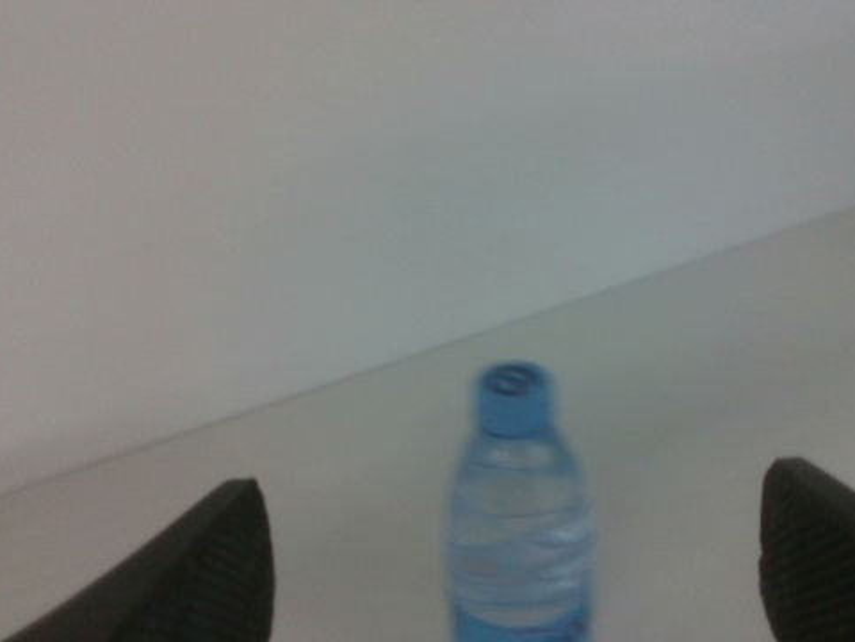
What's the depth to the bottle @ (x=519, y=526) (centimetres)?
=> 32.4 centimetres.
